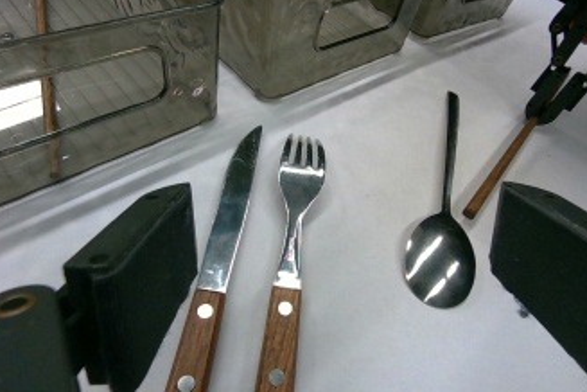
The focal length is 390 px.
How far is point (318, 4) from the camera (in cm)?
22.3
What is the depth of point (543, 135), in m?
0.299
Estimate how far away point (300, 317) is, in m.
0.173
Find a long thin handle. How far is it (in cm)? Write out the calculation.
Pixel: (194, 360)
Opposite edges: (182, 339), (215, 347)
Span in pixels = sqrt((215 - 182)^2 + (347 - 339)^2) = 34 px
True span ≈ 1.3 cm
Distance = focal length * true span / span in pixels = 390 * 1.3 / 34 = 14.9 cm
